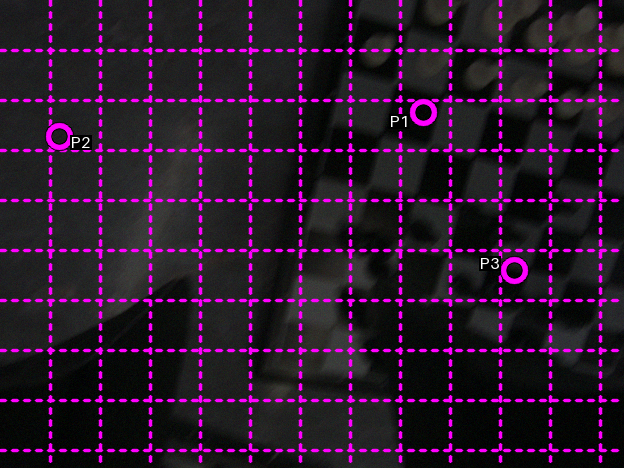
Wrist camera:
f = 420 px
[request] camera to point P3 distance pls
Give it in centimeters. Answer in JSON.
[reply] {"answer_cm": 29.7}
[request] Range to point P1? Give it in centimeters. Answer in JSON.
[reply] {"answer_cm": 26.3}
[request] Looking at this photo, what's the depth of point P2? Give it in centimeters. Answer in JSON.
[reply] {"answer_cm": 24.5}
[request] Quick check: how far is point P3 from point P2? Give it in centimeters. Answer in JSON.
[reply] {"answer_cm": 30.9}
